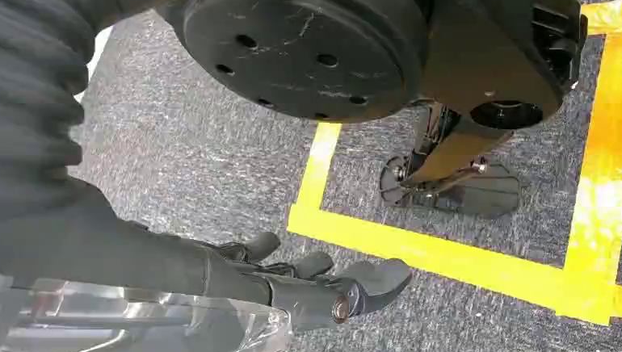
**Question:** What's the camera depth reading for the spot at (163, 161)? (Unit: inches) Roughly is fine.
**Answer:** 51 inches.

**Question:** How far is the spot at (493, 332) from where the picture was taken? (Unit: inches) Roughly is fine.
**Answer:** 24 inches.

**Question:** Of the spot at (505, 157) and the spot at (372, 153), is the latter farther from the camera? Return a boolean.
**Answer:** True

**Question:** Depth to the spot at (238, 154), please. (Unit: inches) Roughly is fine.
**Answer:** 44 inches.

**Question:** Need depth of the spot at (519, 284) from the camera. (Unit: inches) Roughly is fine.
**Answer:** 24 inches.

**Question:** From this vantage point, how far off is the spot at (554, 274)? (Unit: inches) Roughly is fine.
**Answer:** 23 inches.

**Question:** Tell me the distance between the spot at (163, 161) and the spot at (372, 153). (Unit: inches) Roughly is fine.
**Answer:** 32 inches.

